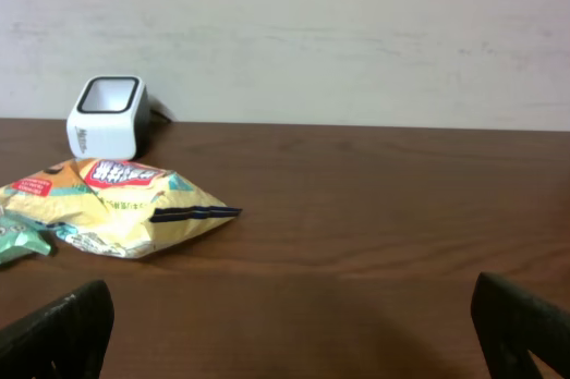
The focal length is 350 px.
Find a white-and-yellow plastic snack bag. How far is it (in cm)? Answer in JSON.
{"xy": [122, 208], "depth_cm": 32.6}
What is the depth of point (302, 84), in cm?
57.9
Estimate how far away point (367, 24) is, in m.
0.53
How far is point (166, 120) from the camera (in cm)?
61.6
